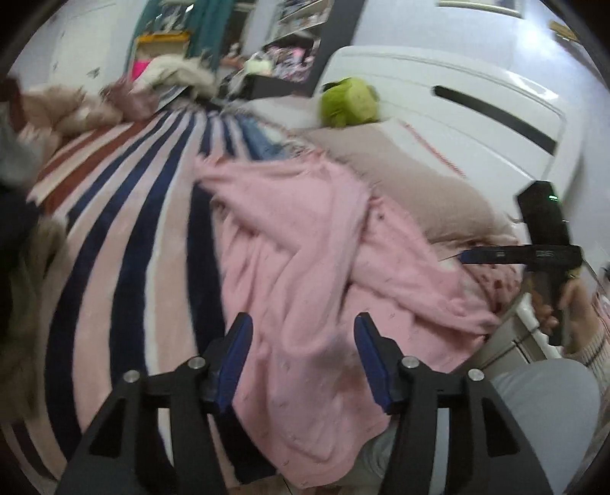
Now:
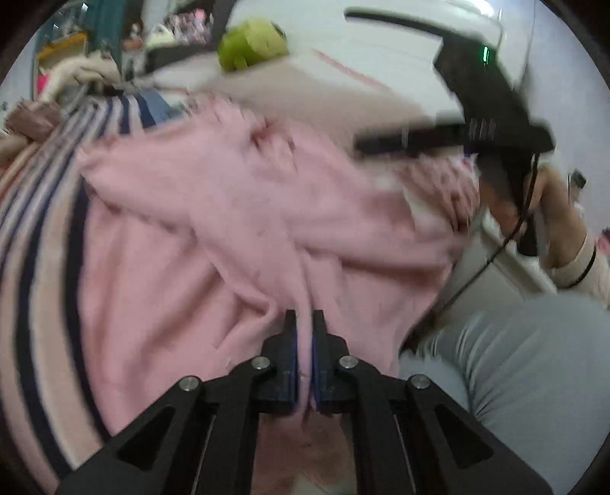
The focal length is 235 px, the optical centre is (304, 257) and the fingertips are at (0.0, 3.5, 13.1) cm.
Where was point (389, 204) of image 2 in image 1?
[449, 282]
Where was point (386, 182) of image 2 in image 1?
[450, 265]
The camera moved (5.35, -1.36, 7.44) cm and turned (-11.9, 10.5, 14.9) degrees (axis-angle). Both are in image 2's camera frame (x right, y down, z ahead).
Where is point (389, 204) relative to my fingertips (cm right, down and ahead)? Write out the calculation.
Match in image 1: (449, 282)
Lens distortion: too large to triangulate
Depth ≈ 19.4 cm
Right of the camera ≈ 7.5 cm
Down from the camera ≈ -4.6 cm
Offset = (right, down, depth) − fingertips = (7.5, -4.6, 19.4) − (0.0, 3.5, 13.1) = (7.5, -8.1, 6.3) cm
Between the fingers? no
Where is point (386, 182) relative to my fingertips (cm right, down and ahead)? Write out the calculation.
Match in image 1: (450, 265)
Lens distortion: too large to triangulate
Depth ≈ 28.9 cm
Right of the camera ≈ 11.0 cm
Down from the camera ≈ -10.0 cm
Offset = (right, down, depth) − fingertips = (11.0, -10.0, 28.9) − (0.0, 3.5, 13.1) = (11.0, -13.5, 15.8) cm
Between the fingers? no
